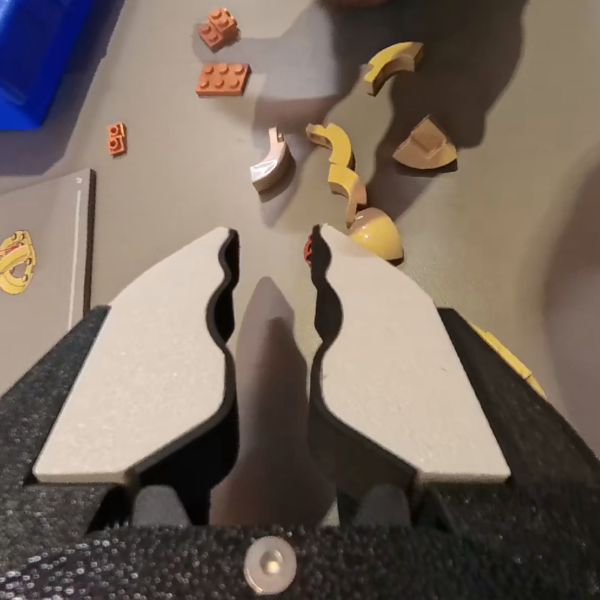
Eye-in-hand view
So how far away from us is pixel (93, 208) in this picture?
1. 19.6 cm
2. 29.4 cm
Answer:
1.
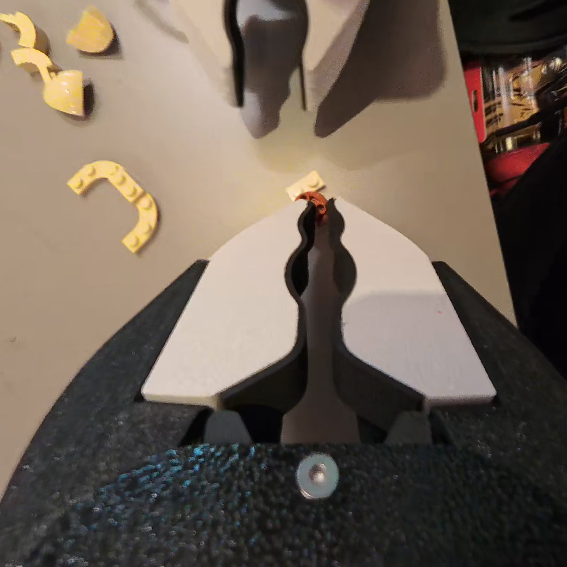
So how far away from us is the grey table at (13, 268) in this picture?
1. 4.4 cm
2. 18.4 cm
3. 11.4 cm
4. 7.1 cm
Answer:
2.
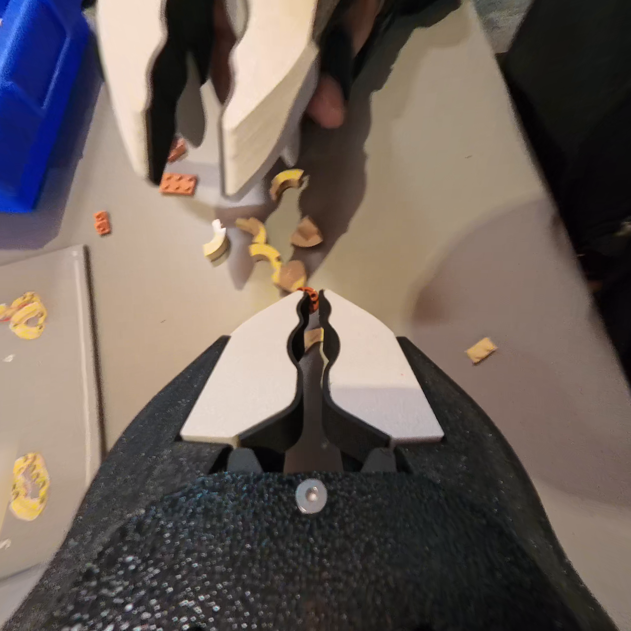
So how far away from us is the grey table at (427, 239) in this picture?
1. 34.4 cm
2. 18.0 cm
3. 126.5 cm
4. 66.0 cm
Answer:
2.
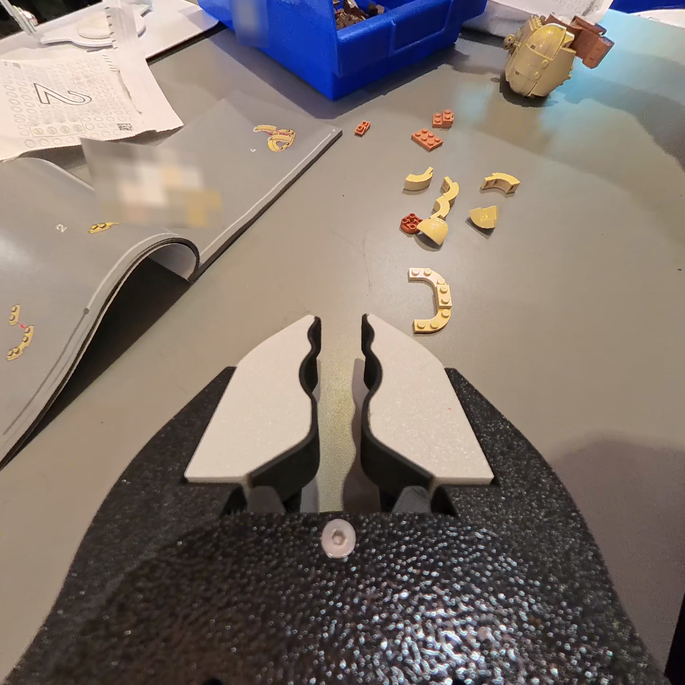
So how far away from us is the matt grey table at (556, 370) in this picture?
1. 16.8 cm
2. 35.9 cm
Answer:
1.
